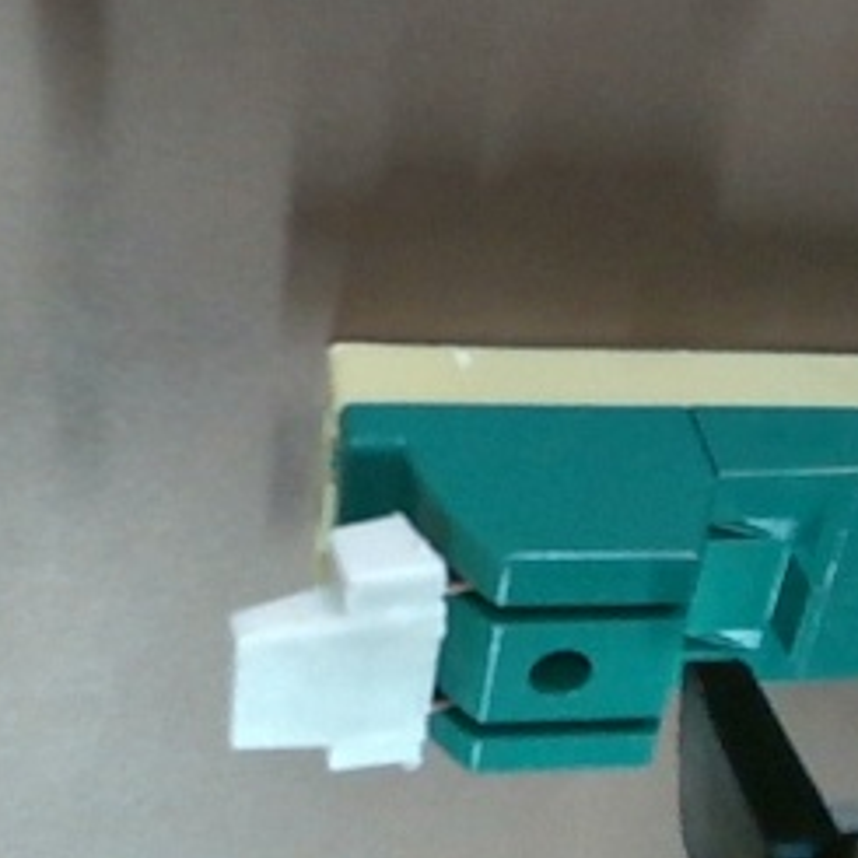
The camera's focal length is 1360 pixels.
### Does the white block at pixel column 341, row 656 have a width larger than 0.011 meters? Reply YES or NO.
YES

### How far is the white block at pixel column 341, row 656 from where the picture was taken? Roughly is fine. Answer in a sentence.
That's 0.17 meters.

